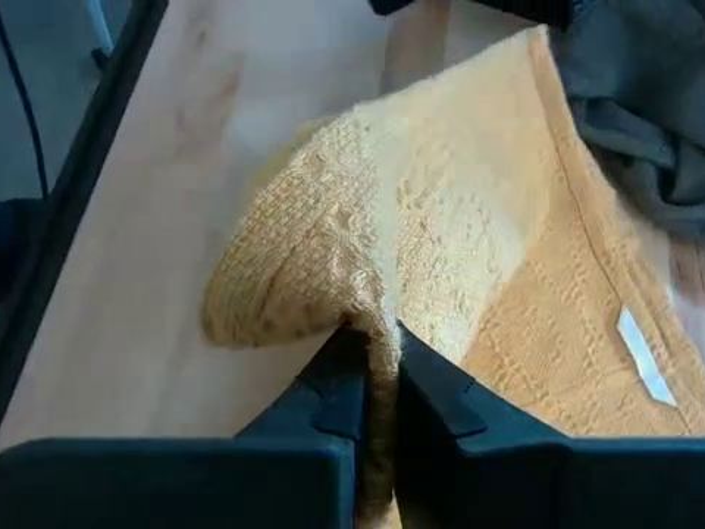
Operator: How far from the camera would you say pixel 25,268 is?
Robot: 24.4 cm
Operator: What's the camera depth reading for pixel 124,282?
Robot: 25.1 cm
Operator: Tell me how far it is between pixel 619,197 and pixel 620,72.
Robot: 9.9 cm
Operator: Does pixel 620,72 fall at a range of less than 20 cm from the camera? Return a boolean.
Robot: False
